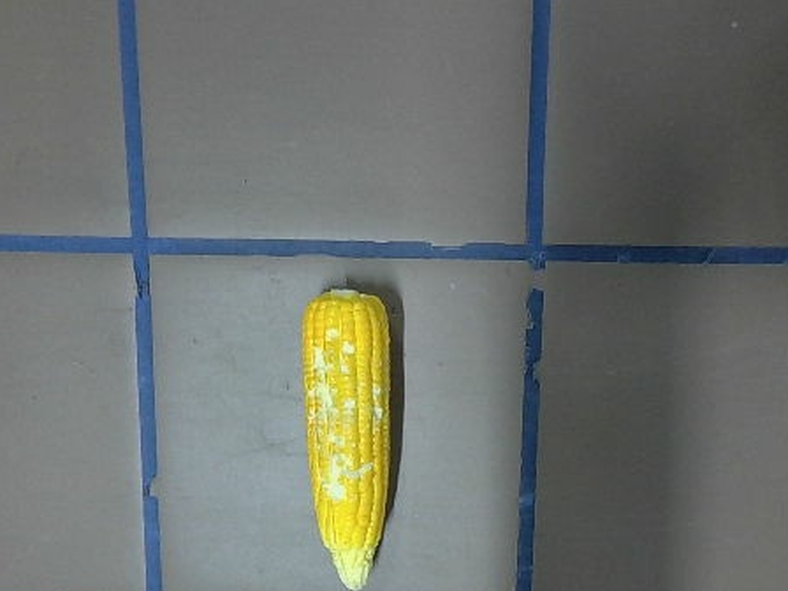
the corn_width (centimeters): 4.8
object length the corn (centimeters): 18.4
